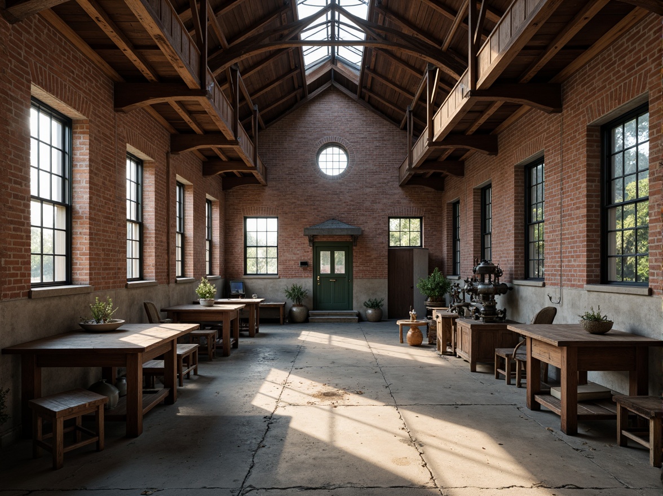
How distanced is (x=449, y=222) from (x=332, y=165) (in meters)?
4.01

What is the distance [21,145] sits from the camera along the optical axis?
4602mm

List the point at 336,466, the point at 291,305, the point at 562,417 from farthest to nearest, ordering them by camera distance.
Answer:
the point at 291,305 > the point at 562,417 > the point at 336,466

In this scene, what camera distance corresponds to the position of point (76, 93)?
5703mm

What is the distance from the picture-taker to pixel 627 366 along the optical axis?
14.8ft

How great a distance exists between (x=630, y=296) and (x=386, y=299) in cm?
951

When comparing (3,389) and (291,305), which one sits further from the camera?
(291,305)

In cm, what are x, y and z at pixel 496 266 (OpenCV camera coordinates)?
(296, 33, 834)

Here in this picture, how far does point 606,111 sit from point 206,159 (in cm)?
895

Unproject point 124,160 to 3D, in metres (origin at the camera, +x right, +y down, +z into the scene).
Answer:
(-3.20, -1.35, 7.18)

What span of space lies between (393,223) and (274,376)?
28.4ft

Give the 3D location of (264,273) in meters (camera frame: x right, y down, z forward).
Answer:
(-2.10, 0.78, 14.51)

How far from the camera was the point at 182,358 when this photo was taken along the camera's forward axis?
6.54m

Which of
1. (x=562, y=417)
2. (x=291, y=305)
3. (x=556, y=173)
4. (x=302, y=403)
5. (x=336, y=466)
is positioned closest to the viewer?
(x=336, y=466)

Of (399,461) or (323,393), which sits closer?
(399,461)

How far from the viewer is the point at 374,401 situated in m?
5.62

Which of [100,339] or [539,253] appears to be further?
[539,253]

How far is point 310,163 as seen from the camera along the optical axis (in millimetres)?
14469

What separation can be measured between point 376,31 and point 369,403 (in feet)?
26.9

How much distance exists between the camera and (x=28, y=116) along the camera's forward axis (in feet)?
15.4

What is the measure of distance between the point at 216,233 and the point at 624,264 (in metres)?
10.6

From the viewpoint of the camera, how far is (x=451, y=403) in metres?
5.55

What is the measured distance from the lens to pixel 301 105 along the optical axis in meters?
14.6
